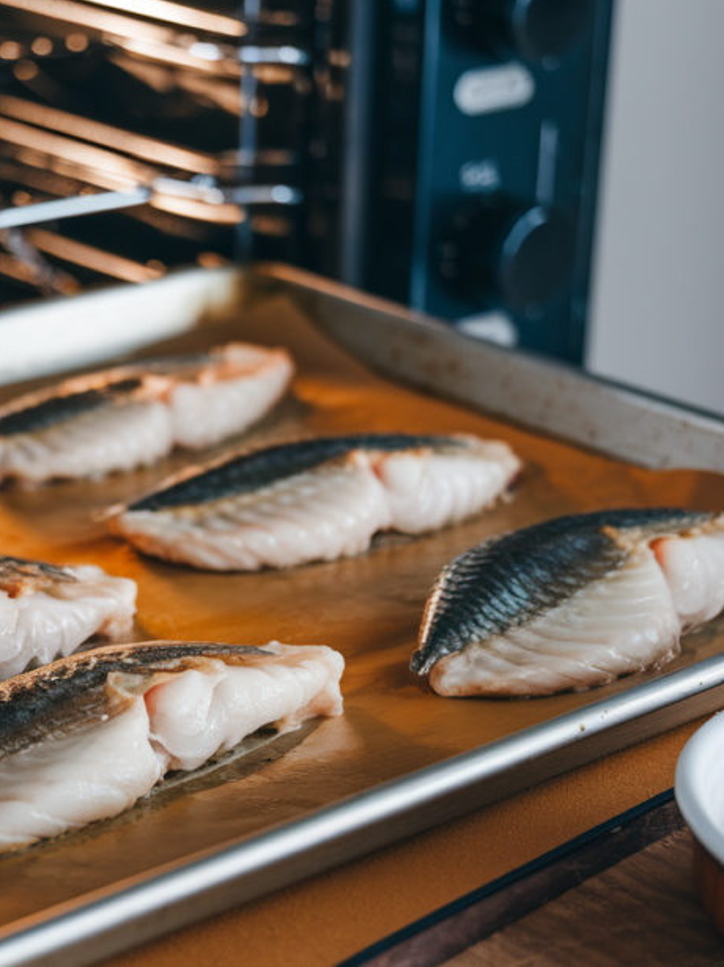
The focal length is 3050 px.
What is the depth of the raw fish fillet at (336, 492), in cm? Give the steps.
Edges: (112, 529), (520, 461)
Physical size ~ 14.3 cm
Apparent size = sqrt((520 - 112)**2 + (529 - 461)**2) = 414 px
Distance from the camera = focal length * physical size / apparent size = 3050 * 14.3 / 414 = 105.4 cm
